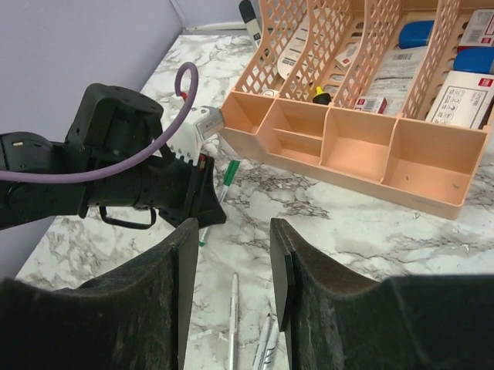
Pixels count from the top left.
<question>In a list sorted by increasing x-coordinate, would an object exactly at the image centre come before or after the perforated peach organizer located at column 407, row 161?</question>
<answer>before</answer>
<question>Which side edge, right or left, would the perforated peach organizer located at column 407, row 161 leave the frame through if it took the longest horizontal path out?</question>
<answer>left</answer>
